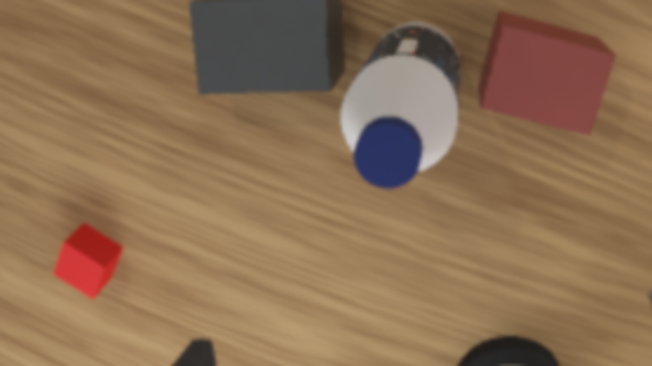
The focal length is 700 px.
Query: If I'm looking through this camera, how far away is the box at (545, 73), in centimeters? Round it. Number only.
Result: 39
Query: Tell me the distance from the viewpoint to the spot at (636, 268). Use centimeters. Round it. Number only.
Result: 49
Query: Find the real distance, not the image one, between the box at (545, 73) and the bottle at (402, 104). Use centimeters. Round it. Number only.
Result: 12
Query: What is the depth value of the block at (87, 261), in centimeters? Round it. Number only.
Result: 54
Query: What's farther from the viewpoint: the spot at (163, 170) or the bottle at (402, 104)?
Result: spot at (163, 170)
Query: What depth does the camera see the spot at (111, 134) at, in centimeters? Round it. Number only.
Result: 54
